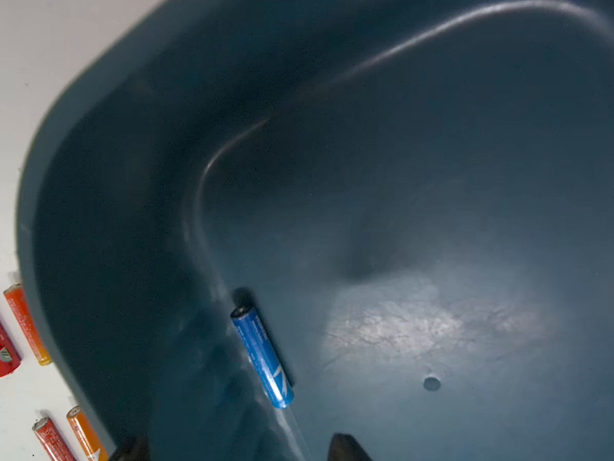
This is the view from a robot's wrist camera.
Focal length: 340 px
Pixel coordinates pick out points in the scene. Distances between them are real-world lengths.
<question>Say how far the spot at pixel [480, 264] is from the spot at pixel [420, 200]. Answer in a sentence.</question>
<answer>I get 0.03 metres.</answer>
<question>At what distance from the camera does the spot at pixel [55, 59] appear? Tell me briefly.</question>
<answer>Depth: 0.12 metres.</answer>
<question>Estimate the distance from the camera to the spot at pixel [377, 435]. Tell me briefly.</question>
<answer>Approximately 0.15 metres.</answer>
<question>What's the depth of the spot at pixel [420, 200] in this frame? Answer in a sentence.</question>
<answer>That's 0.12 metres.</answer>
